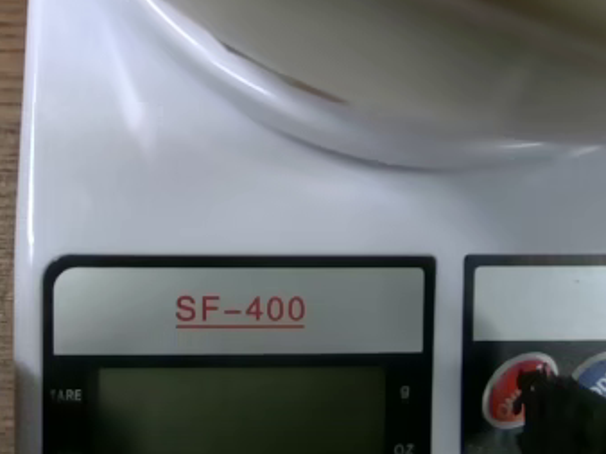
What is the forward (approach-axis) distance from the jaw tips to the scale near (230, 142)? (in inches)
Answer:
about 1.0 inches
